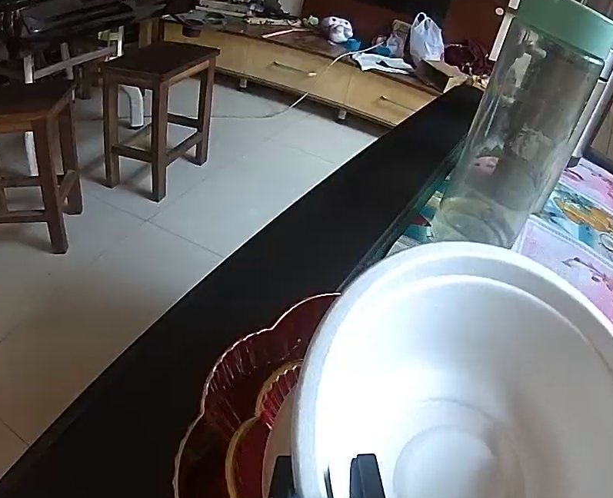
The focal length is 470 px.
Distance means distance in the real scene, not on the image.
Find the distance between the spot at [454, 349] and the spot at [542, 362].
The direct distance between the spot at [454, 349] and the spot at [542, 362] works out to 4 centimeters.
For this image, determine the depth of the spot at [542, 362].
From the lens, the spot at [542, 362] is about 17 centimeters away.
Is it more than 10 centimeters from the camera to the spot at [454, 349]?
yep
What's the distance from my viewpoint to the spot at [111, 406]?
The range from the camera to the spot at [111, 406] is 20 centimeters.
